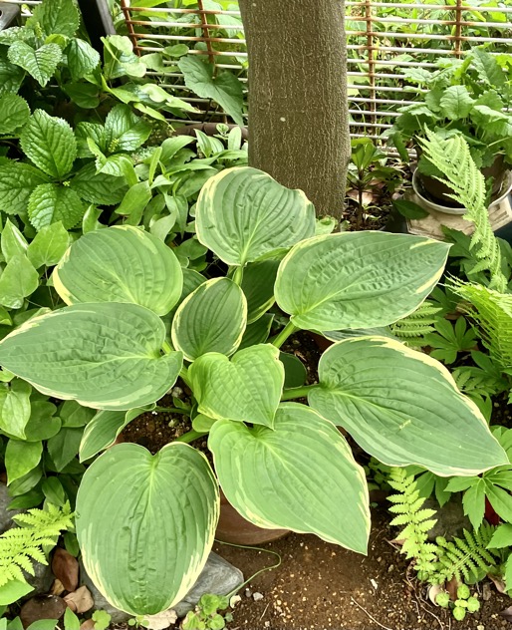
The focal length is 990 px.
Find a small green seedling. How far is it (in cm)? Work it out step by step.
Position in the image: (459, 602)
Edges: (435, 599), (479, 605)
Apparent span = √((479 - 435)² + (605 - 599)²) = 44 px
True span ≈ 5.9 cm
Depth = focal length × true span / apparent span = 990 × 5.9 / 44 = 132.8 cm
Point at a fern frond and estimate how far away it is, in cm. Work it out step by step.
Position in the image: (469, 198)
Edges: (427, 129), (503, 290)
Apparent span = √((503 - 427)² + (290 - 129)²) = 178 px
True span ≈ 24.1 cm
Depth = focal length × true span / apparent span = 990 × 24.1 / 178 = 134.0 cm
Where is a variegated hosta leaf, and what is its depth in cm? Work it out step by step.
Position in the image: (403, 407)
Edges: (320, 361), (505, 463)
Apparent span = √((505 - 320)² + (463 - 361)²) = 211 px
True span ≈ 25.2 cm
Depth = focal length × true span / apparent span = 990 × 25.2 / 211 = 118.2 cm
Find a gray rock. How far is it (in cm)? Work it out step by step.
Position in the image: (205, 583)
Edges: (94, 599), (243, 577)
Apparent span = √((243 - 94)² + (599 - 577)²) = 151 px
True span ≈ 20.6 cm
Depth = focal length × true span / apparent span = 990 × 20.6 / 151 = 135.1 cm
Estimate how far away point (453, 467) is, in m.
1.13
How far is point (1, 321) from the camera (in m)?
1.29
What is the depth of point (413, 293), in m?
1.21
